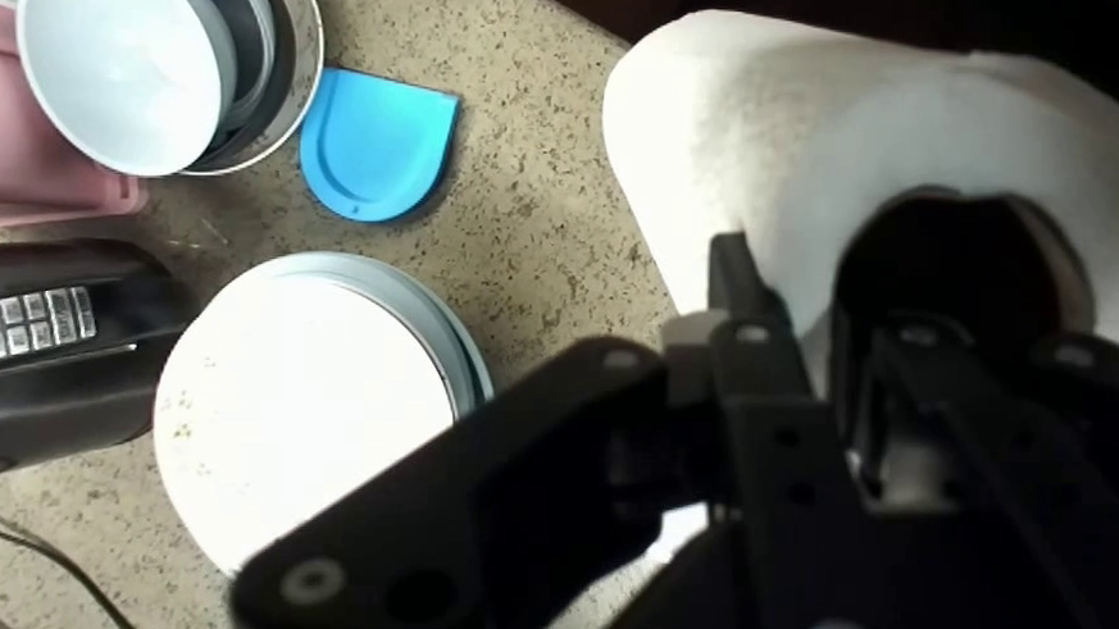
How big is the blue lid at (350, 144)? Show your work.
Real span ~ 10.8 cm
Edges: (301, 133), (442, 166)
Apparent span = sqrt((442 - 301)**2 + (166 - 133)**2) = 145 px
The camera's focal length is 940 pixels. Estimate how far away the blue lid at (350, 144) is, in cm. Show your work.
Depth = focal length * real span / apparent span = 940 * 10.8 / 145 = 70.0 cm
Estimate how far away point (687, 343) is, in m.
0.135
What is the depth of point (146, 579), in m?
0.687
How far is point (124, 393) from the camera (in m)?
0.626
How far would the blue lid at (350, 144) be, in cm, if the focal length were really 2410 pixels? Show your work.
Depth = focal length * real span / apparent span = 2410 * 10.8 / 145 = 179.5 cm
